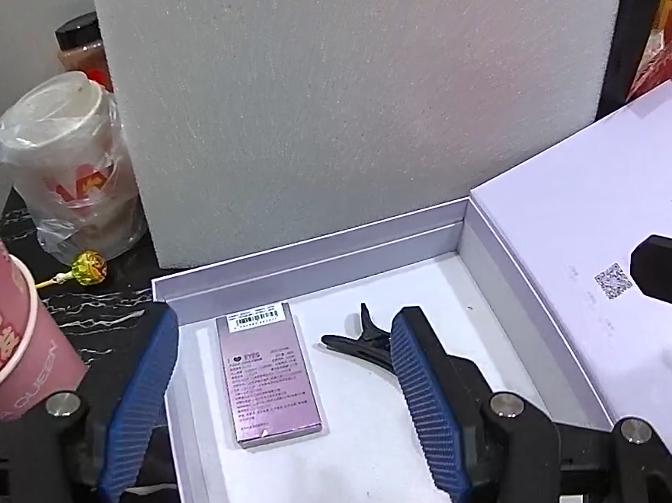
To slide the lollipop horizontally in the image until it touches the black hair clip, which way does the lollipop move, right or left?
right
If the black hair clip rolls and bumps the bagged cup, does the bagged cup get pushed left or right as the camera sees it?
left
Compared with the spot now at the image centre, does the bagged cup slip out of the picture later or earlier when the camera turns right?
earlier
